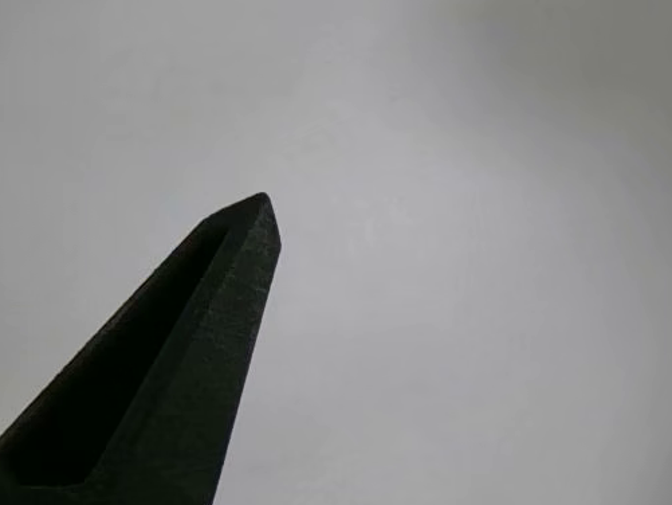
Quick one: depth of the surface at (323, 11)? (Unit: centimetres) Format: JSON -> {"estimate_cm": 26.3}
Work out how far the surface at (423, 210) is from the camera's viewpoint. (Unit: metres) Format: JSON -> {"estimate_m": 0.272}
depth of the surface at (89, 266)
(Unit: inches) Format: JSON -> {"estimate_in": 11.6}
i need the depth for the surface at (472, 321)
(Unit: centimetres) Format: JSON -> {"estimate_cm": 27.7}
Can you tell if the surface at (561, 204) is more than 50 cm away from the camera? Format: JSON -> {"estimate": false}
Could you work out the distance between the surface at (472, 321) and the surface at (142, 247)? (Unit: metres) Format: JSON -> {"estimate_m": 0.104}
